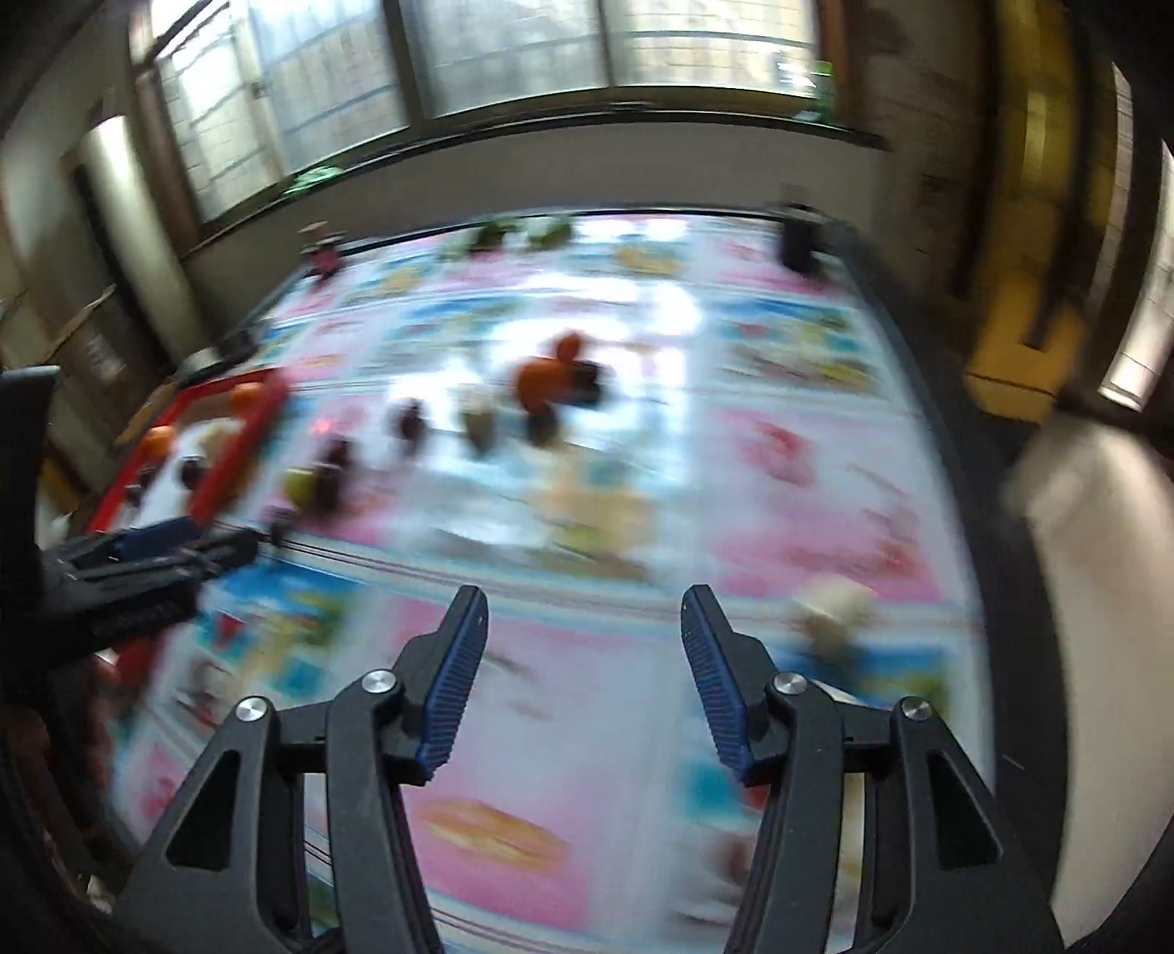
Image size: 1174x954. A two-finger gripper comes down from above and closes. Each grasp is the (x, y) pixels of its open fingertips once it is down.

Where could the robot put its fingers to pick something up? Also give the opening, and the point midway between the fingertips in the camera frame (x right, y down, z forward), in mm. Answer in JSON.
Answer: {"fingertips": [[272, 495], [373, 487]], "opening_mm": 89, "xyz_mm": [-166, 4, 251]}

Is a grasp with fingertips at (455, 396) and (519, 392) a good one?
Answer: No

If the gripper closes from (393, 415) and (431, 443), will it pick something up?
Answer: Yes

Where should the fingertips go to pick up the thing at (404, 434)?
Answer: [[388, 430], [441, 420]]

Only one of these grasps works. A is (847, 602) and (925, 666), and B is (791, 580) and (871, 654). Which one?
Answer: B

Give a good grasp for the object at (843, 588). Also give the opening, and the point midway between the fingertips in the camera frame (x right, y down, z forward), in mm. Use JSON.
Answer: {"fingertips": [[788, 589], [863, 658]], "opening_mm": 46, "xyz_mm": [102, 58, 163]}

